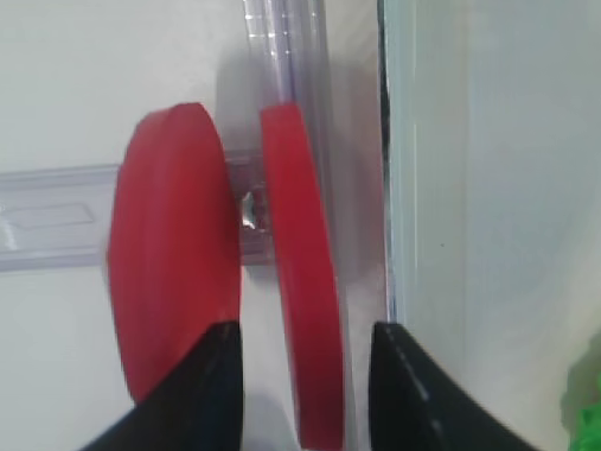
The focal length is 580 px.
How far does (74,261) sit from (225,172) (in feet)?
0.221

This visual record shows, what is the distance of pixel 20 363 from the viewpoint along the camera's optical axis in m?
0.222

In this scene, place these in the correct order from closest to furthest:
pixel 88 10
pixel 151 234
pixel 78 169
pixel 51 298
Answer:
pixel 151 234 → pixel 88 10 → pixel 78 169 → pixel 51 298

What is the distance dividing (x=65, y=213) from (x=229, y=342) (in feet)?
0.365

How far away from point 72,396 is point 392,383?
0.171 metres

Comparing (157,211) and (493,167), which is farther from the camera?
(493,167)

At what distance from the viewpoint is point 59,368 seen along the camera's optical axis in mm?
222

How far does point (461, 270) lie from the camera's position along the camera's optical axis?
194 millimetres

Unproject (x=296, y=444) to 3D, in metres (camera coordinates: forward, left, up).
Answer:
(0.234, 0.001, -0.087)

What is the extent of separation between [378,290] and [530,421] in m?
0.080

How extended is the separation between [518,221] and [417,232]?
0.103 ft

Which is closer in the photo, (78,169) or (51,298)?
(78,169)

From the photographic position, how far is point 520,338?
204 millimetres

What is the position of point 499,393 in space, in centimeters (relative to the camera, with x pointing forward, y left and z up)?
(21.5, -7.3, -6.1)

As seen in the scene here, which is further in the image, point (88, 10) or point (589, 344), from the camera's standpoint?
point (589, 344)

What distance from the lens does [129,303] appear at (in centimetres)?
10.6

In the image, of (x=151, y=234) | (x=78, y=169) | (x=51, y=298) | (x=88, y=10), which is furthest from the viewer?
(x=51, y=298)

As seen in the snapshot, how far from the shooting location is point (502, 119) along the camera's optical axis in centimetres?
17.1

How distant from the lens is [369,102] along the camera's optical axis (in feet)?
0.562

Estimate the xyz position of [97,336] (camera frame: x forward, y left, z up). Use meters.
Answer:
(0.215, 0.074, -0.040)

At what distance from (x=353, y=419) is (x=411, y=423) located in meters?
0.147

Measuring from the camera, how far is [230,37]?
6.54 inches

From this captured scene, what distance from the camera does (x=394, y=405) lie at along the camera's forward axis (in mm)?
96
